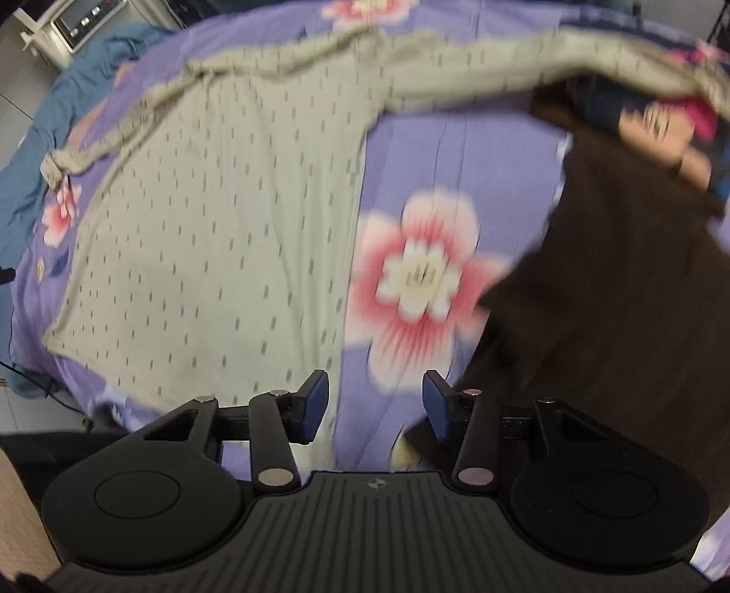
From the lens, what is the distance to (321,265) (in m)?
0.283

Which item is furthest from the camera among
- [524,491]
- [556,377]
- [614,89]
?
[614,89]

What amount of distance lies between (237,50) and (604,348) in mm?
568

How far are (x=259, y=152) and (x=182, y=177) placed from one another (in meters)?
0.110

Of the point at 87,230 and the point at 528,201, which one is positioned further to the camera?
the point at 87,230

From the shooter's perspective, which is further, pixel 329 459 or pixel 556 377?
pixel 329 459

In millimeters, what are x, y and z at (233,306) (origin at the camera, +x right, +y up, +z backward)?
(-127, -7, -285)

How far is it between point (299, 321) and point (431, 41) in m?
0.343

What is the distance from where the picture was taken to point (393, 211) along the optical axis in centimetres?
28.7

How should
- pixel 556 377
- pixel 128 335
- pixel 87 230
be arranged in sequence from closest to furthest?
pixel 556 377, pixel 128 335, pixel 87 230

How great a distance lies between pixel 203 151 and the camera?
0.349 m

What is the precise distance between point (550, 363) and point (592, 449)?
93 millimetres

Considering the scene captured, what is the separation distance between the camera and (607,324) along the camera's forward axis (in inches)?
5.37

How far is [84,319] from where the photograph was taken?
326mm

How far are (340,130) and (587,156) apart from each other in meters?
0.242

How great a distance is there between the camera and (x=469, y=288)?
257 mm

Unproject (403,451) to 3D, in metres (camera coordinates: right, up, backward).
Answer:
(0.019, -0.110, -0.229)

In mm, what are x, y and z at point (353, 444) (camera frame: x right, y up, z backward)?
(-18, -109, -238)

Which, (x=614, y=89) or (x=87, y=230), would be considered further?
(x=87, y=230)

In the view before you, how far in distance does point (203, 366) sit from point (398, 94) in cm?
32.1

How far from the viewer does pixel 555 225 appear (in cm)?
13.9

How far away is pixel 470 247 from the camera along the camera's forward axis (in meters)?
0.266

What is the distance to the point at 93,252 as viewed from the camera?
0.346m
